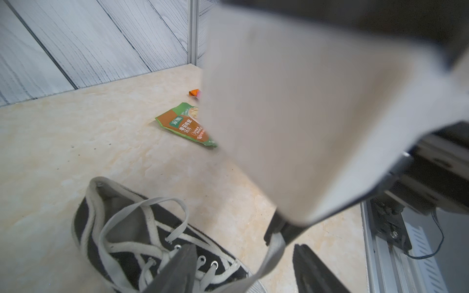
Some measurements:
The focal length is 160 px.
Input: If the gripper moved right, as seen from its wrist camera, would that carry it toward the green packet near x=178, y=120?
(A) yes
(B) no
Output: (B)
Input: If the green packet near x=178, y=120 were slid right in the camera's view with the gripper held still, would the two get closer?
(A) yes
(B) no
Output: (A)
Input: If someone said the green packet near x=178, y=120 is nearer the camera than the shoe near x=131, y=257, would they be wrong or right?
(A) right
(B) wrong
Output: (B)
